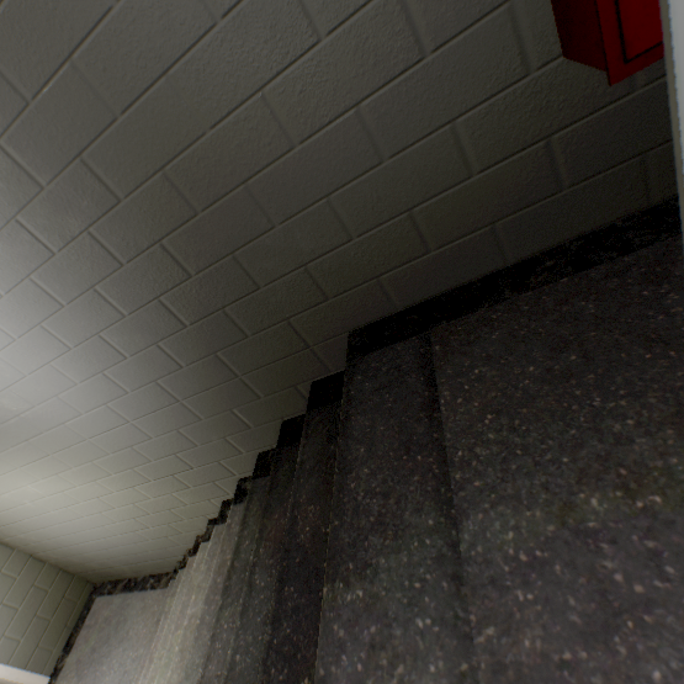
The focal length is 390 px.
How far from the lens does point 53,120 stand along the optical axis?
3.70 ft

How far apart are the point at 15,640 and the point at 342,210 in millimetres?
4785

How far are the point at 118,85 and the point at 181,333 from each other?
0.90m

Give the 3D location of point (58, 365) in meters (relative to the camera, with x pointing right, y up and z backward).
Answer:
(-1.38, -0.11, -1.85)

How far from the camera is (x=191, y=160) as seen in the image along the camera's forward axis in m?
1.18

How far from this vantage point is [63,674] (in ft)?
11.4

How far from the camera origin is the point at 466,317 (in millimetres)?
1275

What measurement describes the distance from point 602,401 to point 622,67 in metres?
0.64

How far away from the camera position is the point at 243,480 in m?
2.39

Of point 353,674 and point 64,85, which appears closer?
point 353,674

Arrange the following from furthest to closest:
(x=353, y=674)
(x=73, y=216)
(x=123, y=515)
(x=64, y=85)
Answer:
(x=123, y=515), (x=73, y=216), (x=64, y=85), (x=353, y=674)

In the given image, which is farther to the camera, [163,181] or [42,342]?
[42,342]

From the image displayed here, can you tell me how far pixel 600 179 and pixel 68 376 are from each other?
2308mm

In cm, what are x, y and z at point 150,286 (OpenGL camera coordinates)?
(-75, 22, -150)

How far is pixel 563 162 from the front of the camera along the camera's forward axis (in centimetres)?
112

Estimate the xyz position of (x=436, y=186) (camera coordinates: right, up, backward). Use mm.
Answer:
(280, 463, -1186)

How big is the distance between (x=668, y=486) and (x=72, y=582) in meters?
5.16

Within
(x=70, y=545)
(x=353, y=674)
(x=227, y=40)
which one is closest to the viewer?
(x=353, y=674)

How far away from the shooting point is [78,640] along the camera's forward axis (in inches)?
145

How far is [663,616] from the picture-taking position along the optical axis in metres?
0.60

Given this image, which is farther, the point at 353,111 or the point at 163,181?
the point at 163,181

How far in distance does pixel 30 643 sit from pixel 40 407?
3041mm

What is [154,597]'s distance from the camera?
3548 mm
